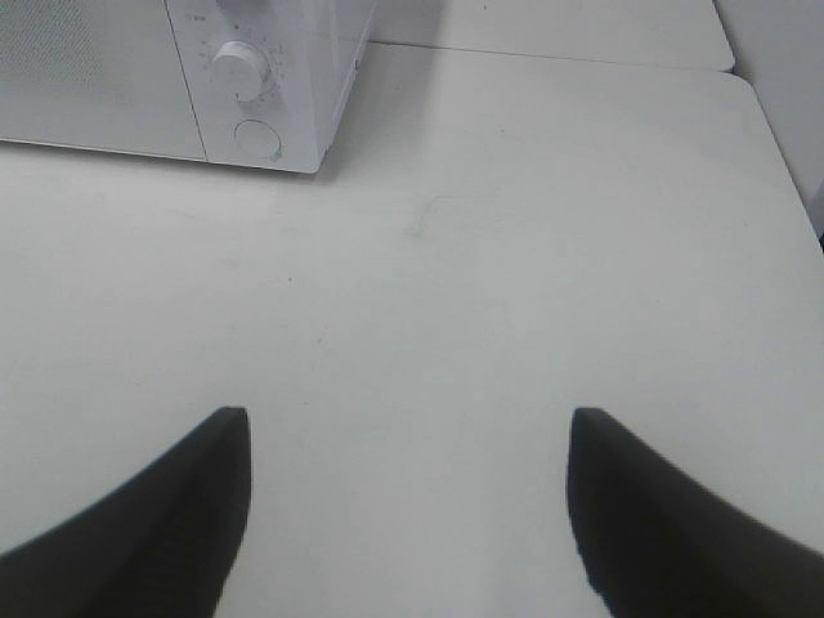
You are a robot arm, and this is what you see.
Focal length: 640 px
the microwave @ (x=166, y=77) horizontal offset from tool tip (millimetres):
left by 171
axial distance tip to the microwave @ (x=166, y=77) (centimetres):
39.9
